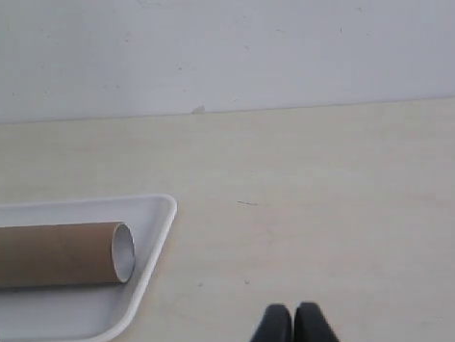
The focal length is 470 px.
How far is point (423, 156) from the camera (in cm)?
52.4
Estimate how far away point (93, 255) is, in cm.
37.2
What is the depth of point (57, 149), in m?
0.65
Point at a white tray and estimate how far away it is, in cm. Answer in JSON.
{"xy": [52, 318], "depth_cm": 37.9}
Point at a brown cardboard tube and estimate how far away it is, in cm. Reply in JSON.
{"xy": [82, 252], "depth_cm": 37.3}
